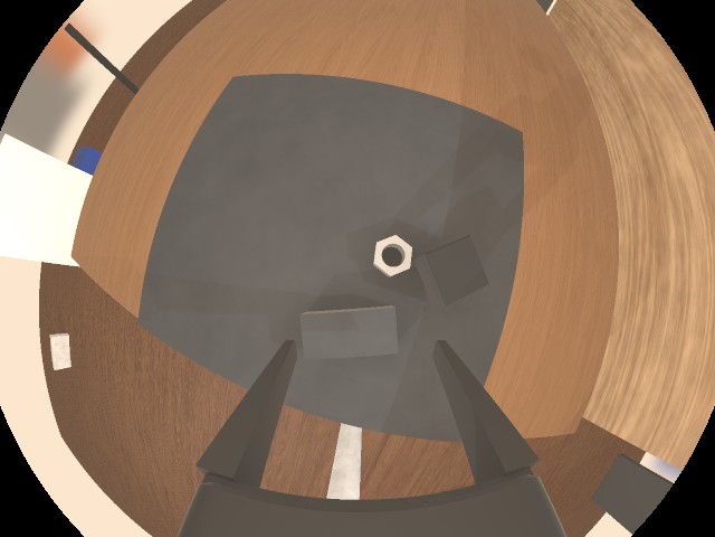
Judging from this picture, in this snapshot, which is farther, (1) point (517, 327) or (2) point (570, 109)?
(2) point (570, 109)

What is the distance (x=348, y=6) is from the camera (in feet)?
0.885

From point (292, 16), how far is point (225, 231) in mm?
468

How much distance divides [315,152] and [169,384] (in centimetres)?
151.6

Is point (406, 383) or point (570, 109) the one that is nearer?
point (406, 383)

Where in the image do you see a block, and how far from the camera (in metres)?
[349,332], 0.194 metres

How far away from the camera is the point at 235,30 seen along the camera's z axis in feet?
0.903

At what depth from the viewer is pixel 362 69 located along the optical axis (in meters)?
0.247

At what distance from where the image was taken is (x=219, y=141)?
243 millimetres

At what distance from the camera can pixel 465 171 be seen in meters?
0.228

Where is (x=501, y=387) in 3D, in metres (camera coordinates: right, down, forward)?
(0.159, 0.132, 0.208)

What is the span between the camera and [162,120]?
257 mm

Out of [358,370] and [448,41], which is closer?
[358,370]

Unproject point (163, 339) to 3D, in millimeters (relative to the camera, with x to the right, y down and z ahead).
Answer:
(-247, 90, 223)

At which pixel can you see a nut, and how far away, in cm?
(399, 244), 20.7 cm

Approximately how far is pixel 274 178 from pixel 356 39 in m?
0.282

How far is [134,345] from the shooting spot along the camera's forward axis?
99.5cm

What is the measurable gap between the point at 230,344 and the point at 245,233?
0.119 meters

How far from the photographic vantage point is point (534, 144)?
0.231 meters
